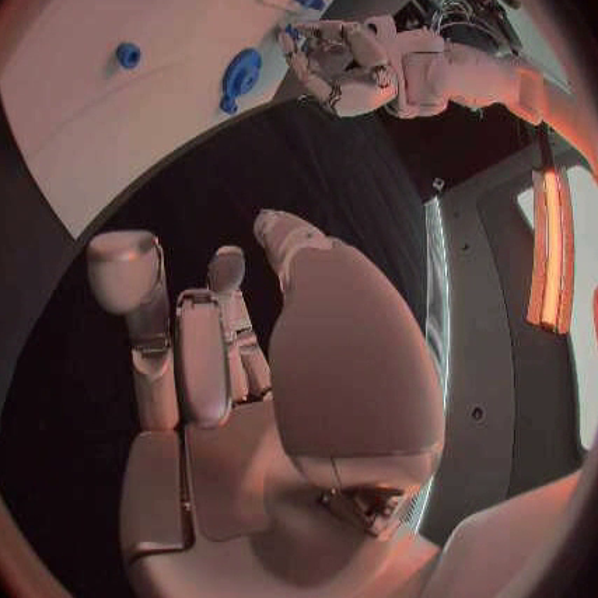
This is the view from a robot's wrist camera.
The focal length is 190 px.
From the lens, the spot at pixel (191, 142) is about 20.3 centimeters away.
Relative to the camera, the spot at pixel (427, 301) sits at a depth of 198.8 centimeters.
Relative to the camera, the spot at pixel (188, 94) sits at a depth of 12.9 centimeters.
Seen from the camera, the spot at pixel (142, 178) lies at a depth of 16.0 centimeters.
The depth at the spot at pixel (164, 107) is 11.5 centimeters.
The depth gap between the spot at pixel (160, 98) and the farther spot at pixel (164, 130) is 3.8 centimeters.
The straight-line distance between the spot at pixel (160, 98) and the spot at pixel (164, 107) is 1.3 centimeters.
